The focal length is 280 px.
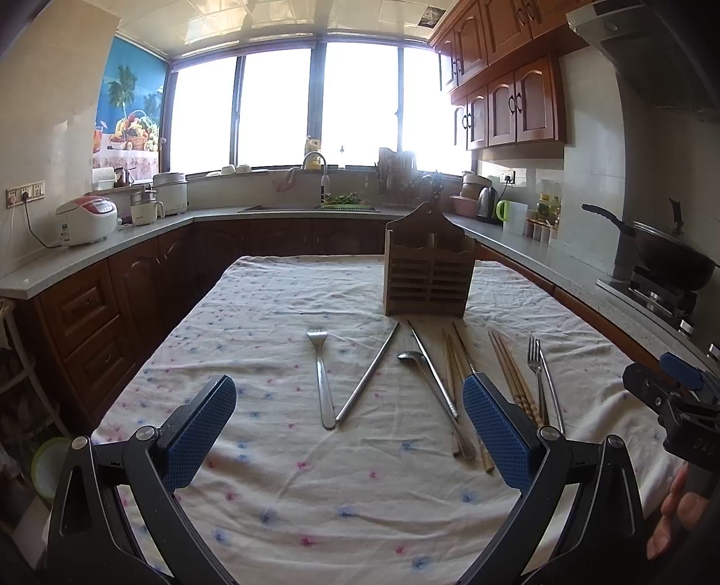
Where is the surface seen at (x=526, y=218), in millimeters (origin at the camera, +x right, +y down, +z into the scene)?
(888, -381, 1122)

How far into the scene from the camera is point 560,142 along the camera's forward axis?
73.8 centimetres

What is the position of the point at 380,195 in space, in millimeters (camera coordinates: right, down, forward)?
(227, -670, 1783)

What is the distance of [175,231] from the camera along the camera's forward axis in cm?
123.1

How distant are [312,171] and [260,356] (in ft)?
5.751

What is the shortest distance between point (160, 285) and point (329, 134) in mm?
1612

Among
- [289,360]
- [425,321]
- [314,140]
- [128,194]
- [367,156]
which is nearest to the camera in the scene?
[289,360]

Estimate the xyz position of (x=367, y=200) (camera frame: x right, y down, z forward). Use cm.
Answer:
(14.4, -65.2, 182.9)

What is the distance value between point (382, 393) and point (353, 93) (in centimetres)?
225.6

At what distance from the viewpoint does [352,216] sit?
141.4cm

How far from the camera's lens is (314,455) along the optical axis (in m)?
0.206

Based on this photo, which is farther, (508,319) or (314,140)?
(314,140)

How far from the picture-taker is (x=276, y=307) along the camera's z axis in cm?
46.5

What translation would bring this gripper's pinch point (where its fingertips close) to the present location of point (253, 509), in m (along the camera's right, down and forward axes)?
(-0.068, 0.122, 0.020)

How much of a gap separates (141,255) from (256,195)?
108.3 cm

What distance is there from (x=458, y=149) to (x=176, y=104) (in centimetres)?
240.0

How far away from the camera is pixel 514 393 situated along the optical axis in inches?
10.48

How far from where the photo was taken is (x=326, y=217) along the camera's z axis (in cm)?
141.0

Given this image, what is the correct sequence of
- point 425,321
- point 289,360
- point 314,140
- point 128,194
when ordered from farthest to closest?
point 314,140 > point 128,194 > point 425,321 > point 289,360

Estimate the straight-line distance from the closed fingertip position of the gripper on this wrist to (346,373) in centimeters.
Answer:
19.1

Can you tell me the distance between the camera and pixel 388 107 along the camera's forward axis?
71.40 inches

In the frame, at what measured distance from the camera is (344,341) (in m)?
0.377

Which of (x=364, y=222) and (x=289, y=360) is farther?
(x=364, y=222)

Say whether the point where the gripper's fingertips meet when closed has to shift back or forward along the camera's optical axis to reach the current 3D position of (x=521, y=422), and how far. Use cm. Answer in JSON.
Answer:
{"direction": "back", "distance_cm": 6.2}

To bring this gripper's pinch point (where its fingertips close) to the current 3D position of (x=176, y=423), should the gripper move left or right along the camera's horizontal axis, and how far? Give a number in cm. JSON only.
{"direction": "left", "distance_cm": 5.2}

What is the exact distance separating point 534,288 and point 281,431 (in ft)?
2.185

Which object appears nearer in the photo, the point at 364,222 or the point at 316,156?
the point at 364,222
